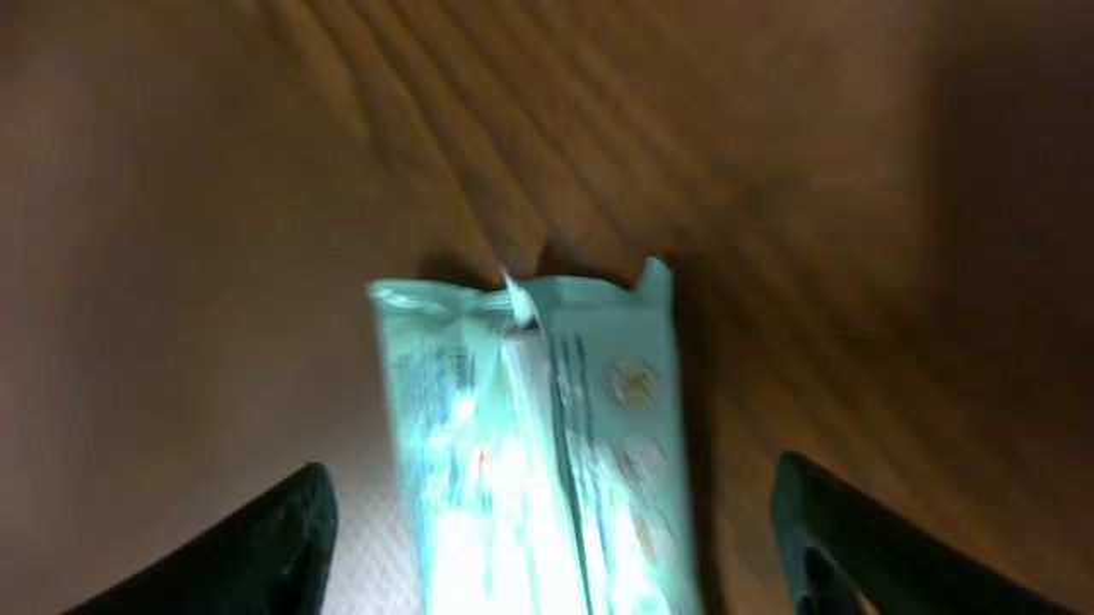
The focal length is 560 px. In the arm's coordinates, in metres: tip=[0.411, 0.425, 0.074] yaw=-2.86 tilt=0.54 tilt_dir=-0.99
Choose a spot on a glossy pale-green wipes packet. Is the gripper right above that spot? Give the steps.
Glossy pale-green wipes packet: at (534, 383)
Spot straight below the gripper: (575, 456)
Error right in the picture ≈ -0.010 m
Error up in the picture ≈ 0.019 m
Picture right, in the arm's axes = (cos(yaw), sin(yaw)) = (cos(-2.86), sin(-2.86)) = (-0.961, -0.278)
Picture up, in the arm's axes = (-sin(yaw), cos(yaw)) = (0.278, -0.961)
Move = error right × picture right + error up × picture up = -0.010 × (-0.961, -0.278) + 0.019 × (0.278, -0.961) = (0.015, -0.015) m
Target = tip + move = (0.411, 0.425) + (0.015, -0.015) = (0.426, 0.410) m
Length of the move = √(0.015² + (-0.015)²) = 0.021 m
Lined up (within 0.02 m)? 0.021 ≥ 0.02, so no
